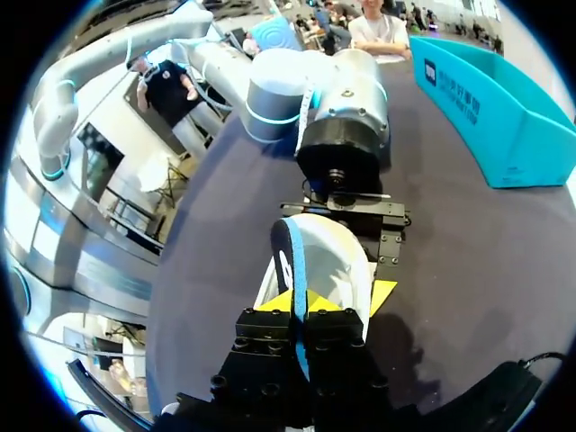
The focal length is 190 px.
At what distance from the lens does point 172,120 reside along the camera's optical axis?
4.198ft

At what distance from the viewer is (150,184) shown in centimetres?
170.1

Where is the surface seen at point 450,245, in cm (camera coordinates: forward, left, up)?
(16.7, -17.2, -2.8)

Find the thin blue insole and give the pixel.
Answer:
(291, 247)

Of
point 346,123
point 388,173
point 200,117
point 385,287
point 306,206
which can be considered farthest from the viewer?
point 200,117

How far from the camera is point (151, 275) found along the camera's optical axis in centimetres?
55.0

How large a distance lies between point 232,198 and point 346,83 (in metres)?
0.28

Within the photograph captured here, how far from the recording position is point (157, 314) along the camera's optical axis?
280mm

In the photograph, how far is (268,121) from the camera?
0.27 m

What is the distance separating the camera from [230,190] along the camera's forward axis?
357 mm

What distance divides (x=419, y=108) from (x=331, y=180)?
1.071 ft

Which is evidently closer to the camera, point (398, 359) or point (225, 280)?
point (398, 359)

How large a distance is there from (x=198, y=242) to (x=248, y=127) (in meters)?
0.23

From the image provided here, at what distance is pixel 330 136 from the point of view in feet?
0.40

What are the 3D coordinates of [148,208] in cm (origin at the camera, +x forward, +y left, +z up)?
(216.0, 226.3, 19.3)

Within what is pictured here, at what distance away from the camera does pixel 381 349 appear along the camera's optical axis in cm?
14.8

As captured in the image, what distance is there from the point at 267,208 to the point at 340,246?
0.20 m

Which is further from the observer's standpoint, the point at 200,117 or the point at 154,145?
the point at 154,145
